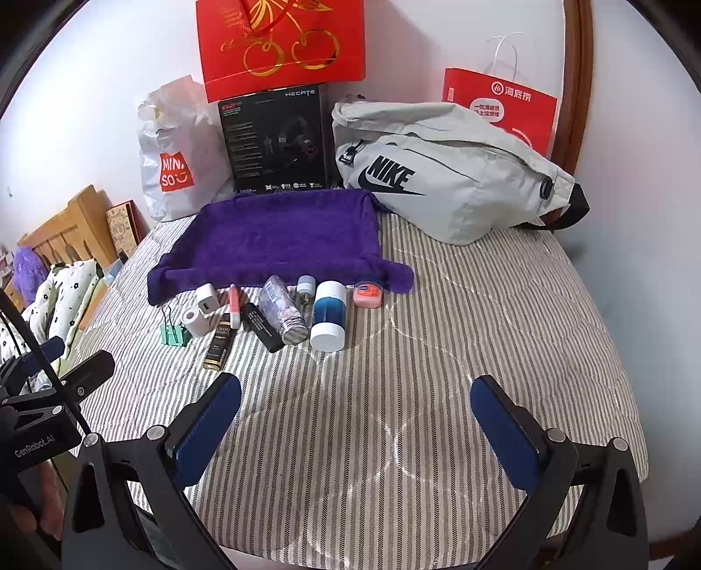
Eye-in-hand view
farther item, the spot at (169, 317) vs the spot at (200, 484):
the spot at (169, 317)
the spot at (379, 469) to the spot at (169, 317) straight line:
13.3 inches
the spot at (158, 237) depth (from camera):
18.8 inches
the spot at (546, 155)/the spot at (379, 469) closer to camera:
the spot at (379, 469)
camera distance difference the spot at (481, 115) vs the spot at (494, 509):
8.3 inches
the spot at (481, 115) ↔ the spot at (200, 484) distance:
26.3 inches
